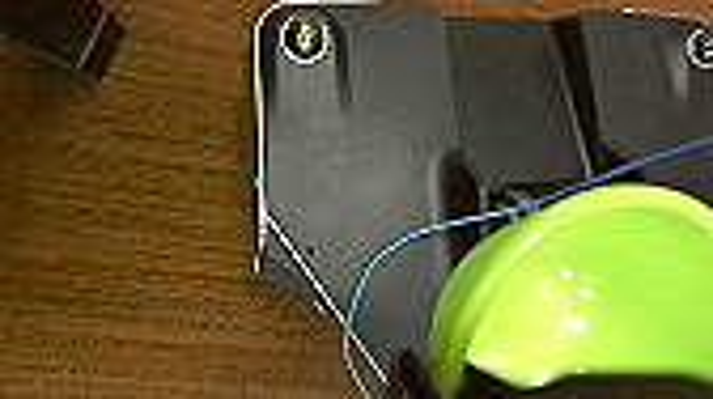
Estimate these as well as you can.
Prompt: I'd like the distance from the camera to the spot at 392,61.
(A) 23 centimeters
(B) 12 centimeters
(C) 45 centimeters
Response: (C)

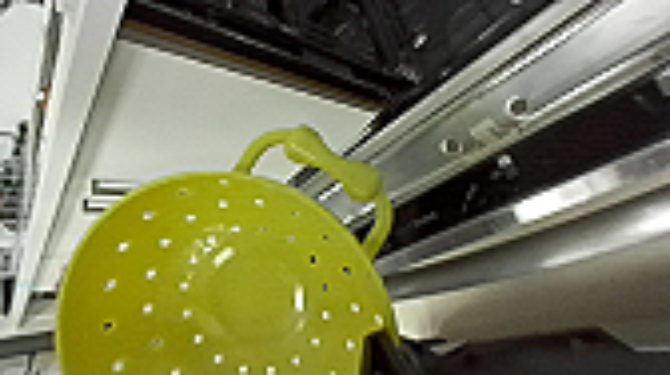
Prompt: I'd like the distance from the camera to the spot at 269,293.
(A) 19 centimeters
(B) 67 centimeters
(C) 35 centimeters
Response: (A)

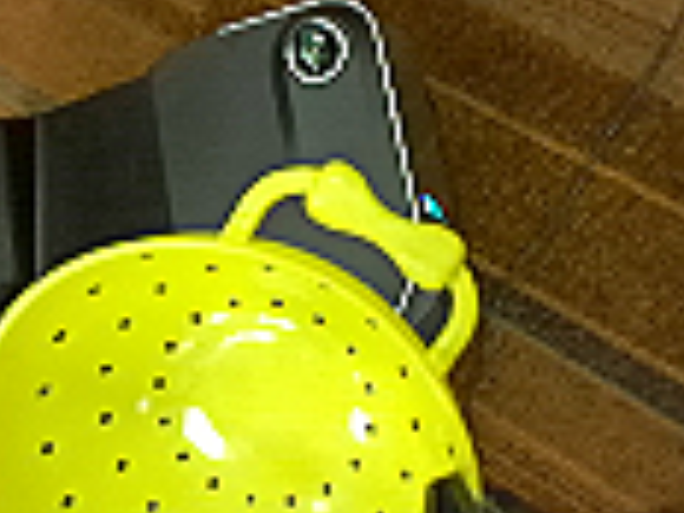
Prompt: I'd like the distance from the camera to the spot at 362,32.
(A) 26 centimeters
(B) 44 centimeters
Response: (B)

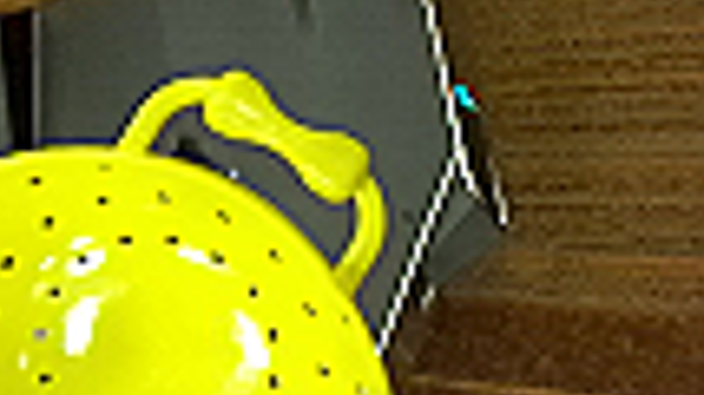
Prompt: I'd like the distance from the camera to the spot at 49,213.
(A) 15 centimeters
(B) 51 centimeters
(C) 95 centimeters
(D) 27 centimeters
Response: (A)

